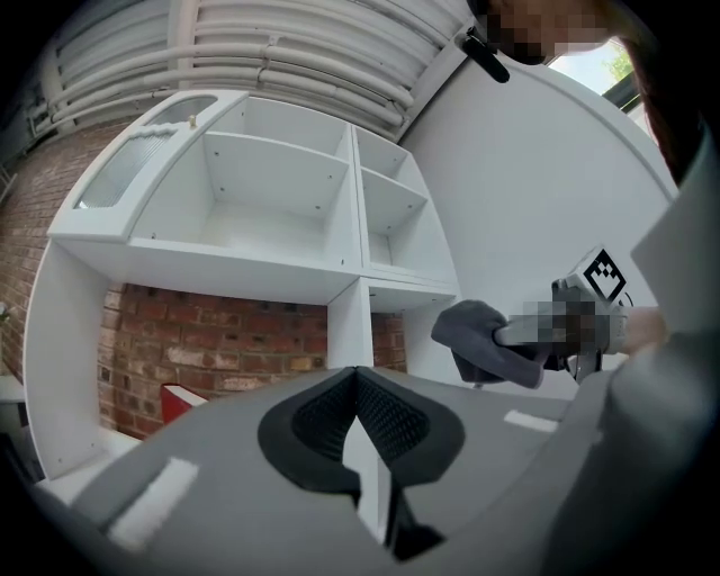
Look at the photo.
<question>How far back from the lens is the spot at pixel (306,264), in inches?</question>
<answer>approx. 10 in</answer>
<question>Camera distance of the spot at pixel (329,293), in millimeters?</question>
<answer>approx. 386 mm</answer>
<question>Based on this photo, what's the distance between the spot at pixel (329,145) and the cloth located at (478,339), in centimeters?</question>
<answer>approx. 81 cm</answer>
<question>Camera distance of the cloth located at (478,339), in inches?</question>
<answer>approx. 7 in</answer>
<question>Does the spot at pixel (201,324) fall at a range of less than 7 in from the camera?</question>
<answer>no</answer>
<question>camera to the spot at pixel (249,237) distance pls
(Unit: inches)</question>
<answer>approx. 18 in</answer>
